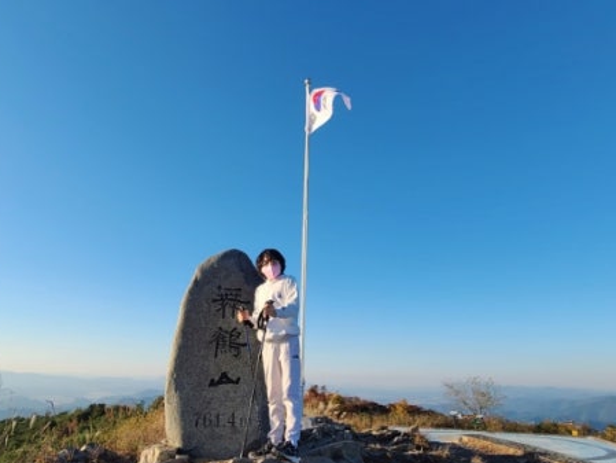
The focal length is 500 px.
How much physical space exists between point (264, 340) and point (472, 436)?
932 cm

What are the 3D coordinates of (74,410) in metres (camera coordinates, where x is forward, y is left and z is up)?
(14.88, 7.31, -5.61)

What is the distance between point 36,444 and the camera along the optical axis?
9730 mm

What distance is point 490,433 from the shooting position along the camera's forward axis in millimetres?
15408

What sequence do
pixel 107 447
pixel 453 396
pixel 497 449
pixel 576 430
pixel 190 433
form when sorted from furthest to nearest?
pixel 453 396
pixel 576 430
pixel 497 449
pixel 107 447
pixel 190 433

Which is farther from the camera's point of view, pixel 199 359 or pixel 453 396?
pixel 453 396

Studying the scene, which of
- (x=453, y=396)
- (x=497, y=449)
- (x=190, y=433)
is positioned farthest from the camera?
(x=453, y=396)

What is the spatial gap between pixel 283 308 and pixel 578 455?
9328mm

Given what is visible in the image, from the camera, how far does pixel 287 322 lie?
6.01 m

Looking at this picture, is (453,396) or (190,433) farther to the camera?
(453,396)

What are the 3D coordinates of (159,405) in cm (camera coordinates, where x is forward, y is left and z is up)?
(1330, 412, -483)

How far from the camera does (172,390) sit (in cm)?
682

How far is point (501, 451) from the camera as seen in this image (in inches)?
441

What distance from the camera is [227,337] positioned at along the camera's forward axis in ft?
23.0

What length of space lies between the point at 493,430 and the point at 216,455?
12.3 metres

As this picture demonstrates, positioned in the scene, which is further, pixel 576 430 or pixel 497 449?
pixel 576 430

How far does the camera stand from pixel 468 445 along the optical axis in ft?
39.2

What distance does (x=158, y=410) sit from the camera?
41.7 feet

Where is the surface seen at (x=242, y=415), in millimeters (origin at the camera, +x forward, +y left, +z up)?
(6868, 952, -2591)

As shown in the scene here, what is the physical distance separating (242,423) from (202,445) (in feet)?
1.99

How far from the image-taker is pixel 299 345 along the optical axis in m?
6.13

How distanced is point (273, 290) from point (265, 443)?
2195 mm

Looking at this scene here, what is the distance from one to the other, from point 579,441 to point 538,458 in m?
4.72
